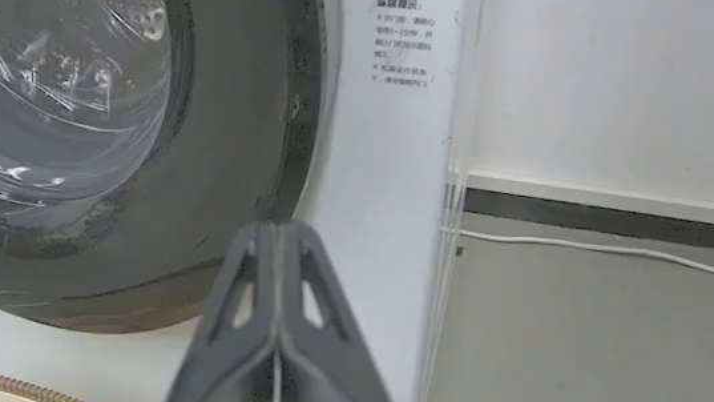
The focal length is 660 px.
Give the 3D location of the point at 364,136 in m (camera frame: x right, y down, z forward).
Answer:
(0.004, -0.037, 0.375)

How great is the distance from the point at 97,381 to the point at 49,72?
0.967 feet

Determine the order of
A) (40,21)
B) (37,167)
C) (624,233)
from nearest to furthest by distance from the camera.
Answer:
(40,21) < (37,167) < (624,233)

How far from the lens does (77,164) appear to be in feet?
1.577

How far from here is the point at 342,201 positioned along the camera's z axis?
0.403 m

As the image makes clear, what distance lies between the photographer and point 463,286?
0.903 m

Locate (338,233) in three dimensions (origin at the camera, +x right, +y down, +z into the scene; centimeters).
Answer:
(-1.3, 2.0, 41.9)

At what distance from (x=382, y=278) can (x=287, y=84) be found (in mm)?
160

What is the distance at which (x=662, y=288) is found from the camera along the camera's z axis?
91.4 centimetres

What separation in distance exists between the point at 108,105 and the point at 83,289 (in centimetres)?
13.4

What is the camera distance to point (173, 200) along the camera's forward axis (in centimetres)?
39.2

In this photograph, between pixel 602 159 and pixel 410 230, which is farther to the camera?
pixel 602 159

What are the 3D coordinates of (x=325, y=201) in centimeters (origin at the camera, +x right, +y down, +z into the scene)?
(-2.0, 0.0, 40.7)

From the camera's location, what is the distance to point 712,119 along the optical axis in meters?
0.874

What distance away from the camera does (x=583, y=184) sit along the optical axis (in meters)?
0.965

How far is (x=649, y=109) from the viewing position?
885 mm

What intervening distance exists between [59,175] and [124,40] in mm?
126

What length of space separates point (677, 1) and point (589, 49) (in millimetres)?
105

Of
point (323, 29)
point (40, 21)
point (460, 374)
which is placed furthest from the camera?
point (460, 374)

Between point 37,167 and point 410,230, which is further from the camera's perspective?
point 37,167

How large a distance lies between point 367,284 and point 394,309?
0.025m

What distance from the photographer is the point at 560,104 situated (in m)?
0.907

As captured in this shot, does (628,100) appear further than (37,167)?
Yes
